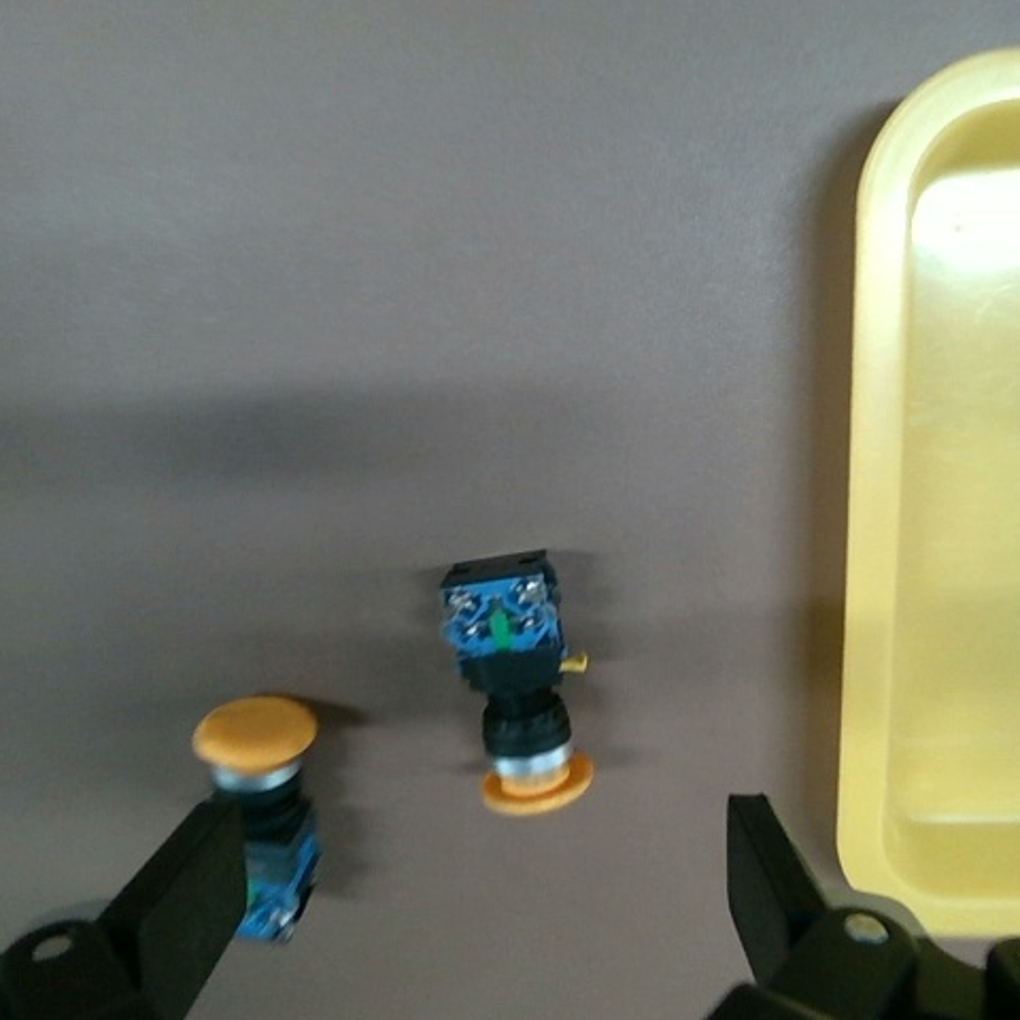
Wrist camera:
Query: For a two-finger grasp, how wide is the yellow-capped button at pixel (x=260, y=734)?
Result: It measures about 40 millimeters.
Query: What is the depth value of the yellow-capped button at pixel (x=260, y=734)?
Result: Somewhere near 273 millimeters.
